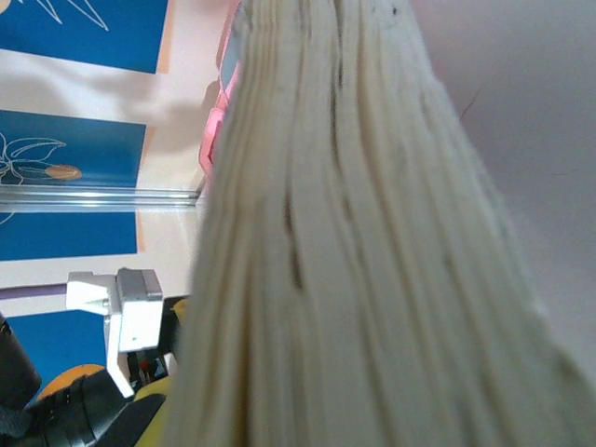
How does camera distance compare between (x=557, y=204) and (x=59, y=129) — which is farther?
(x=59, y=129)

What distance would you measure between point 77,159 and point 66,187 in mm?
118

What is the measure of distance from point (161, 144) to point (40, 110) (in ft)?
0.62

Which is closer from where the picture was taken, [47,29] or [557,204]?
[557,204]

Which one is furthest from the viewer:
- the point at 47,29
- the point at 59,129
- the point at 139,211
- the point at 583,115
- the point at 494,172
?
the point at 139,211

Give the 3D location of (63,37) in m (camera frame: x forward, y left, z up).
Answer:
(0.423, 0.271, 0.216)

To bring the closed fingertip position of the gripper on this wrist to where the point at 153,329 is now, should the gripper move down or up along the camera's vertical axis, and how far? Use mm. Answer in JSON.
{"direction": "down", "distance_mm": 38}

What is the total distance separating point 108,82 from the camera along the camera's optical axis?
0.50m

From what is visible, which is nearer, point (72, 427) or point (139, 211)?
point (72, 427)

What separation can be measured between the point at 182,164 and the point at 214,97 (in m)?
0.22

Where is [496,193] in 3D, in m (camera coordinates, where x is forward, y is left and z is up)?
(0.200, -0.112, 0.016)

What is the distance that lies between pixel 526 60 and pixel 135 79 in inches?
18.88

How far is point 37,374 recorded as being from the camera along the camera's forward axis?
24.1 cm

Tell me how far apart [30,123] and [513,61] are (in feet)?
2.09

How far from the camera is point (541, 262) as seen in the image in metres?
0.18

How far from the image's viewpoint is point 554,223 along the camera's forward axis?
17.5 cm

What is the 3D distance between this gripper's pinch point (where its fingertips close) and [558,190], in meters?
0.16

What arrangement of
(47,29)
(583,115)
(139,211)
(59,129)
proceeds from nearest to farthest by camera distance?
1. (583,115)
2. (47,29)
3. (59,129)
4. (139,211)

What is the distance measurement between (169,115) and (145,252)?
355 millimetres

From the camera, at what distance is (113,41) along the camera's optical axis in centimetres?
43.8

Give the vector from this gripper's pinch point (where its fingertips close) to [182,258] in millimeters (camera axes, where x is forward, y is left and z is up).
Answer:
(751, 263, -50)

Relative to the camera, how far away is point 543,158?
0.18m

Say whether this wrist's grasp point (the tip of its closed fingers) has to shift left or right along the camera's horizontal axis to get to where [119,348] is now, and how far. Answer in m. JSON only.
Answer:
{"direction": "left", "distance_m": 0.114}

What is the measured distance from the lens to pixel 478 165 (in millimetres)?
211

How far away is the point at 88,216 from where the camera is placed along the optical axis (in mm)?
785

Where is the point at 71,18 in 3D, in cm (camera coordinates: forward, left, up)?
(40.3, 25.0, 22.7)

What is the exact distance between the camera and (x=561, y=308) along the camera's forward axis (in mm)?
173
